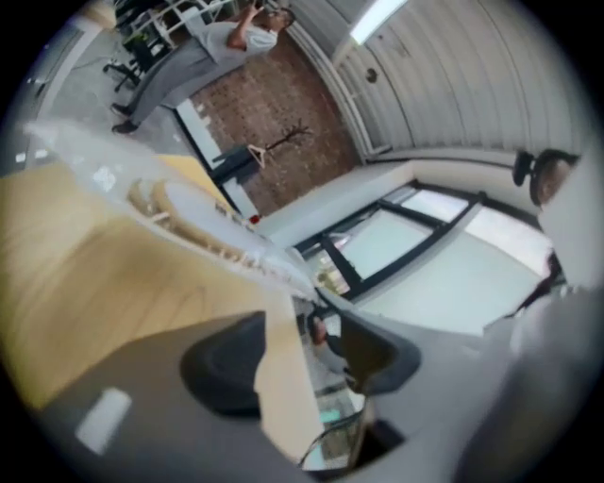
- In terms of distance from the camera, does the spot at pixel column 321, row 140 exceed the spot at pixel column 427, row 232?
- Yes.
- Estimate depth: the spot at pixel column 308, row 184.
- Approximately 2.52 m.
- does the spot at pixel column 386, row 223 sit further than 2 m away from the lens
- No.
- Estimate the true distance between the spot at pixel column 308, row 184 and the spot at pixel column 343, row 134.
- Close to 1.19 m.
- Need depth of the spot at pixel column 229, row 195 from the camera.
- It's 2.28 m away.
- I want to know how far the spot at pixel column 229, row 195 is from the spot at pixel column 386, row 223.
- Approximately 2.46 m.
